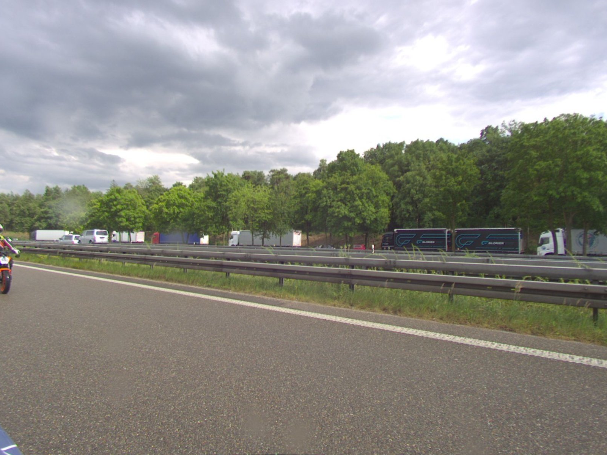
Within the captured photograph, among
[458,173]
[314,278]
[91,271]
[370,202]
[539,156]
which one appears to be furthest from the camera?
[370,202]

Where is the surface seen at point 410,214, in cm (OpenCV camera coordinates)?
(1715, -199, 6224)

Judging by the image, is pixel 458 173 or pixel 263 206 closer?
pixel 458 173

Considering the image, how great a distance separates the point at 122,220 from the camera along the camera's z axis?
6766cm

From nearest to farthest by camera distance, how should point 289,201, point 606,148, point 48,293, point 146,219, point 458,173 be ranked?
point 48,293 → point 606,148 → point 458,173 → point 289,201 → point 146,219

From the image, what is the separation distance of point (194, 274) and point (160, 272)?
4.04 feet

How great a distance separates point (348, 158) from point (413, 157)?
2893cm

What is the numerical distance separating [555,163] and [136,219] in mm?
65766

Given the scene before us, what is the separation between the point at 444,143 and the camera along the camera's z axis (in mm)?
78850

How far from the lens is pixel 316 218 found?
44459 mm

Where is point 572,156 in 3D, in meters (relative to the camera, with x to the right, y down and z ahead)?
(22.27, -5.74, 33.02)

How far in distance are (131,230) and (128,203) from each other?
6.83 metres

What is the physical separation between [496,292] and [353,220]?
34079 millimetres

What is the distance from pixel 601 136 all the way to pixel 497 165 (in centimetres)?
2681

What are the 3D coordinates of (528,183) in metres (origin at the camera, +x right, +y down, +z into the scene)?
(21.80, -4.16, 38.39)

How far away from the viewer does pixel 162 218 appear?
61634mm

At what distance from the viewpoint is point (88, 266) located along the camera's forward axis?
565 inches

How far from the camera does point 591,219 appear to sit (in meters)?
31.9

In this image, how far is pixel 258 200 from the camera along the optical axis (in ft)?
166

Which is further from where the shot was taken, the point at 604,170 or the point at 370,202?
the point at 370,202

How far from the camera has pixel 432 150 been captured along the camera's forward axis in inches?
2763

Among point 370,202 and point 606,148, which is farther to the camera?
point 370,202

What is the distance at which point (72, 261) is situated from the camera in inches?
627
